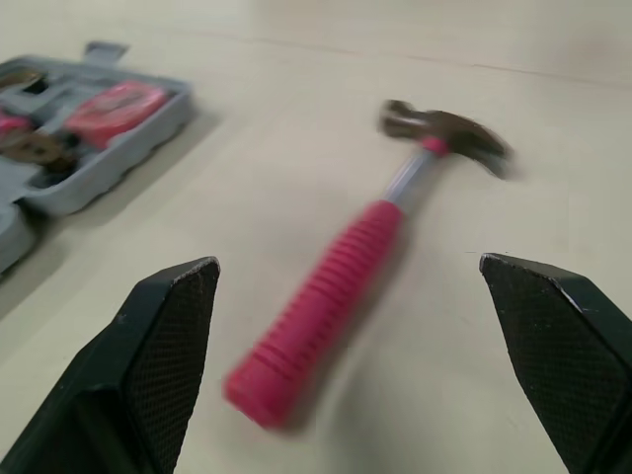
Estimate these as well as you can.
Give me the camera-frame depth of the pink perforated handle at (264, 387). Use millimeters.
Approximately 112 mm.
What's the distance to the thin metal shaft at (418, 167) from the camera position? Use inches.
Roughly 7.1 in.
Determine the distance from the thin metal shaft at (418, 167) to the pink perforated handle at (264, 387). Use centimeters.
About 11.9 cm apart.
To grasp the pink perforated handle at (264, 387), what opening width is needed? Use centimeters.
The pink perforated handle at (264, 387): about 2.0 cm.
